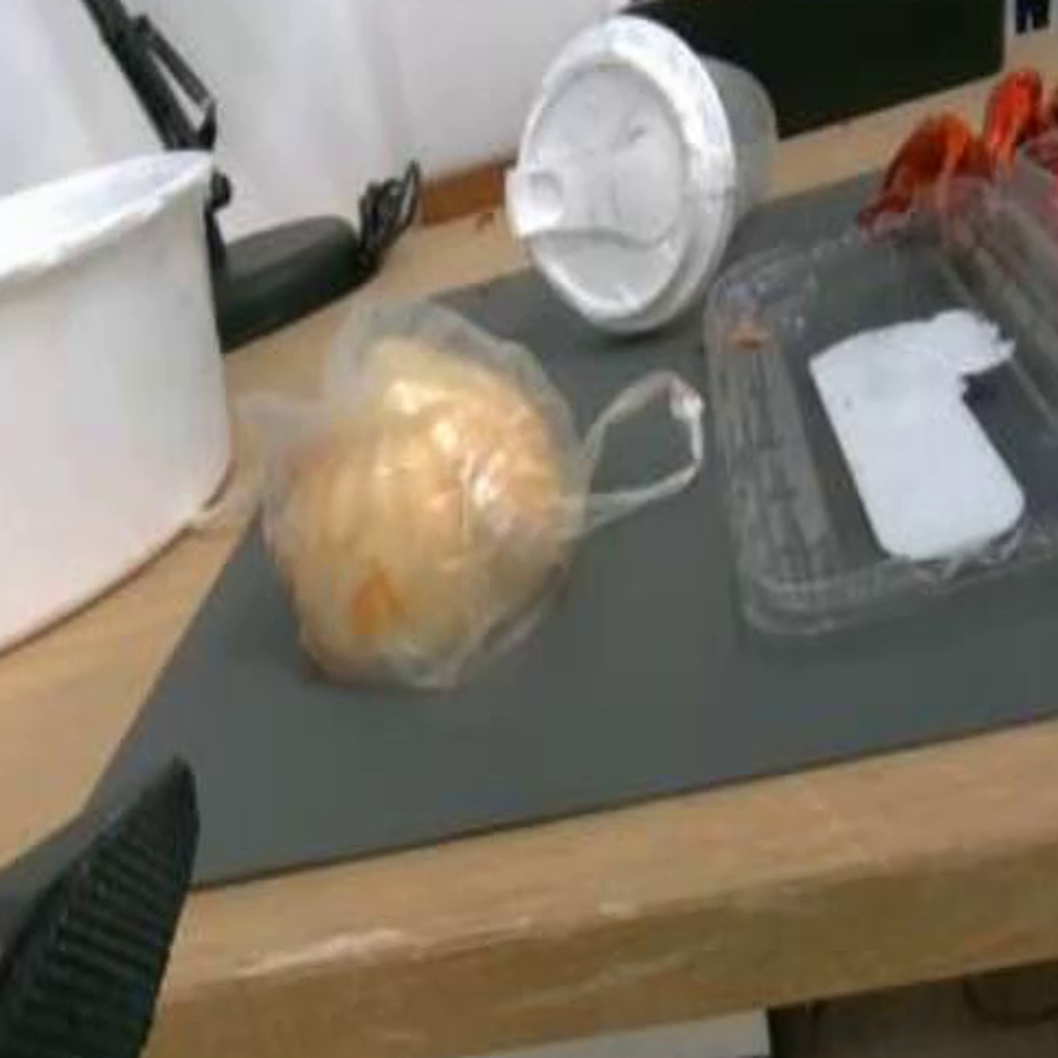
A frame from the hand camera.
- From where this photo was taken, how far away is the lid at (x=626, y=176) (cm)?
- ~40.8 centimetres.
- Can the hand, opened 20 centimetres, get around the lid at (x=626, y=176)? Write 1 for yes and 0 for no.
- 1
